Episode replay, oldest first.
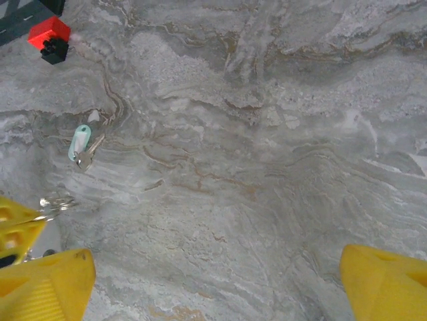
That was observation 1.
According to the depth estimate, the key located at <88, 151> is thirty-two centimetres from the camera.
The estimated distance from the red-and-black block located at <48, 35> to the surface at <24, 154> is nineteen centimetres.
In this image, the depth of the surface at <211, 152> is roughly twenty-five centimetres.
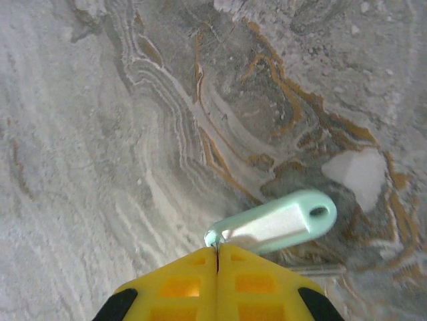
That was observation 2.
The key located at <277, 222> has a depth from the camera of nine centimetres.
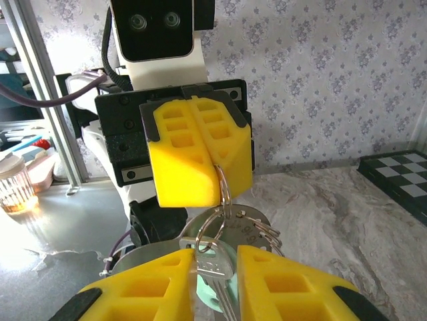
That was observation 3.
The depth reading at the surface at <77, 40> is fifty-seven centimetres.
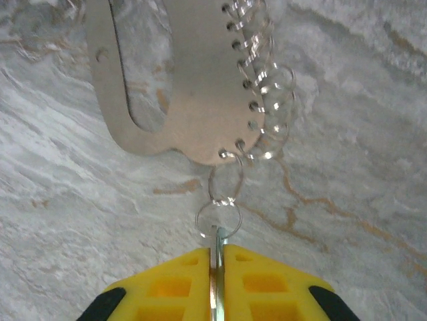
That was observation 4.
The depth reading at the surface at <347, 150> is eleven centimetres.
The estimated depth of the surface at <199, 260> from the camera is eight centimetres.
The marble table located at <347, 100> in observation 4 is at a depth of eleven centimetres.
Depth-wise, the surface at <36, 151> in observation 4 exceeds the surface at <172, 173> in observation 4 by two centimetres.
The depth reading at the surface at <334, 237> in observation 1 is nineteen centimetres.
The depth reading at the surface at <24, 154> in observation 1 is thirty-eight centimetres.
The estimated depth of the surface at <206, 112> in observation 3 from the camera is fourteen centimetres.
